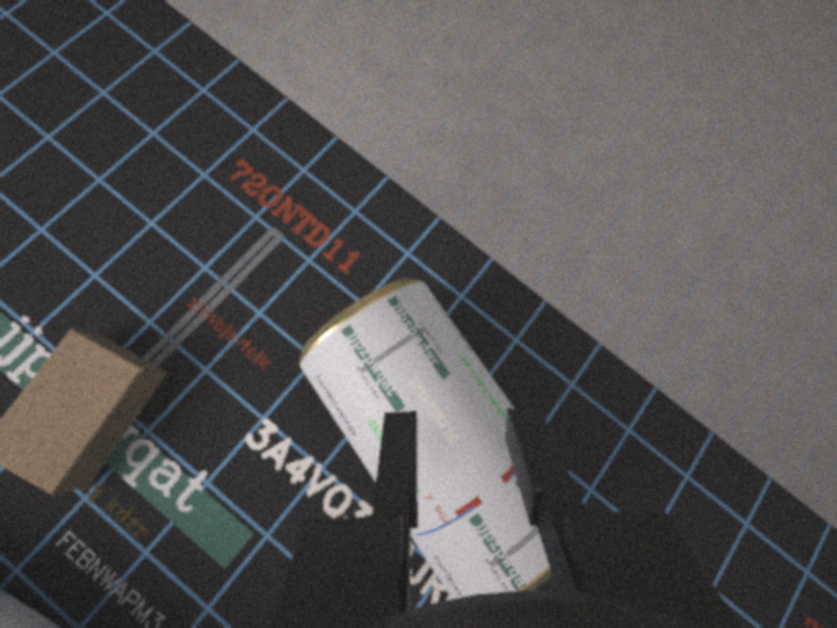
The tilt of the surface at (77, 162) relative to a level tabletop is 0°.
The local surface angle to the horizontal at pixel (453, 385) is 22°.
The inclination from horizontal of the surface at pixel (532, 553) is 1°.
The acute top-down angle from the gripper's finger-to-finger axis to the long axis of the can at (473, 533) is 56°.
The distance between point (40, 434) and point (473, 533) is 18.3 cm.
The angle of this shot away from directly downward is 14°.
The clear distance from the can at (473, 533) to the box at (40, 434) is 7.0 cm.
